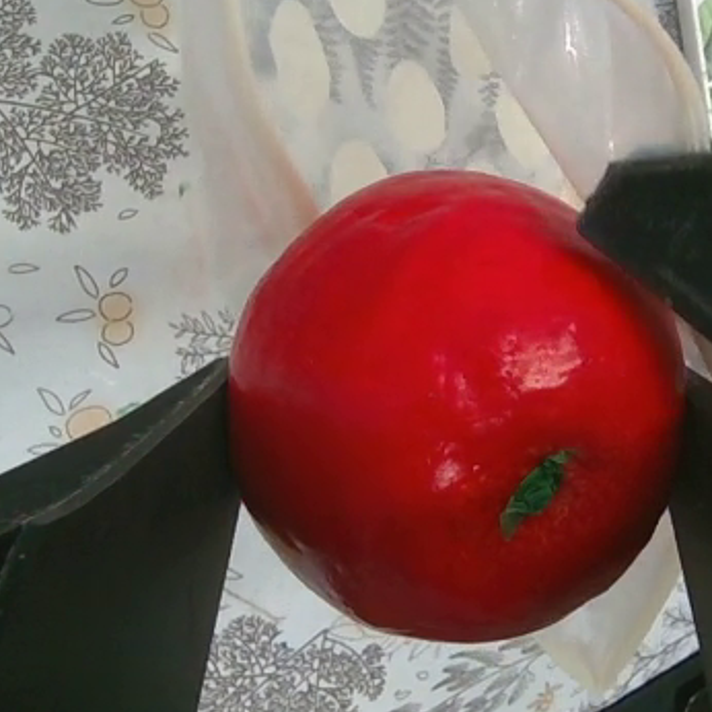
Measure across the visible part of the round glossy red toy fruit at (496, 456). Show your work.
Real span ≈ 7.2 cm
Edge pixels: (292, 243), (615, 581)
Span in the image = √((615 - 292)² + (581 - 243)²) = 468 px
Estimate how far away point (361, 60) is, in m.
0.283
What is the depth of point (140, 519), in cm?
9.6
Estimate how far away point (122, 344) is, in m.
0.248
